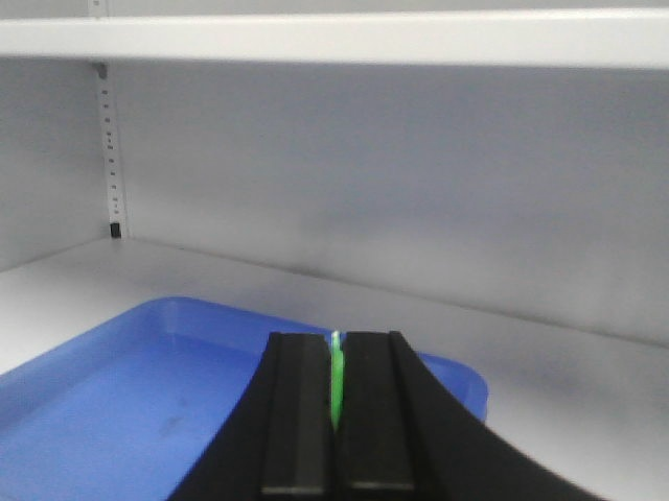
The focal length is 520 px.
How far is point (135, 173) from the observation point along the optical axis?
2.484ft

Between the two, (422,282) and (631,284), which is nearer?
(631,284)

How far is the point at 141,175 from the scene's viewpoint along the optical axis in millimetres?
753

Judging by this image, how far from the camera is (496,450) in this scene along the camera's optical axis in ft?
0.239

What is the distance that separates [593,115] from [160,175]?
548 millimetres

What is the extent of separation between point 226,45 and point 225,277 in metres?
0.454

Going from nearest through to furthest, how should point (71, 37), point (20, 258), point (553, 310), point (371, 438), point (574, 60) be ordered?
point (371, 438)
point (574, 60)
point (71, 37)
point (553, 310)
point (20, 258)

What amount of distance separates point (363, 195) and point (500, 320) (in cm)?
20.8

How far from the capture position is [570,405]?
1.379ft

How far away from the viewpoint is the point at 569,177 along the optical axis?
1.711 ft

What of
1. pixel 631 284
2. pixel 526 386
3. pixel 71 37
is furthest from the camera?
pixel 631 284

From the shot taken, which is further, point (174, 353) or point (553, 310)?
point (553, 310)

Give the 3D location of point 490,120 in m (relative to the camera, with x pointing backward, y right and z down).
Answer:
(-0.539, 0.162, -0.116)

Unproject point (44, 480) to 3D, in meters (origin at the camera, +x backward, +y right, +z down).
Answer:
(-0.324, -0.179, 0.154)

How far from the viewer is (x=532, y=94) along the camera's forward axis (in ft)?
1.694

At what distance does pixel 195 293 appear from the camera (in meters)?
0.603

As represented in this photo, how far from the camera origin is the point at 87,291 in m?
0.602

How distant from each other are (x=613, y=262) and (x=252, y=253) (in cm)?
43.1

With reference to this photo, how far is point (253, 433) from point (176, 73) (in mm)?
677

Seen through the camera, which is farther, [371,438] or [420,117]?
[420,117]

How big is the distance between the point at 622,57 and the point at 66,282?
625mm

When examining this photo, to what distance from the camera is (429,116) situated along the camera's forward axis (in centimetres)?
56.3

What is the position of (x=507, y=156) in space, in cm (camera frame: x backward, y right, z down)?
(-54.0, 18.0, -8.0)
